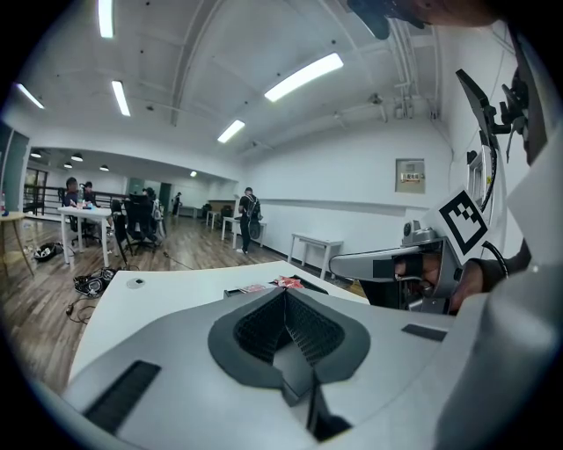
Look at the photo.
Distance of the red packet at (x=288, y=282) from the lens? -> around 35 centimeters
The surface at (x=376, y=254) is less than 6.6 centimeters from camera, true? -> no
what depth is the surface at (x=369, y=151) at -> around 194 centimeters
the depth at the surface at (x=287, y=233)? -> around 324 centimeters
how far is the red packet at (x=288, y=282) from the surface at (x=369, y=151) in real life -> around 260 centimeters
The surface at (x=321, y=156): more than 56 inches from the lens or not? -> yes
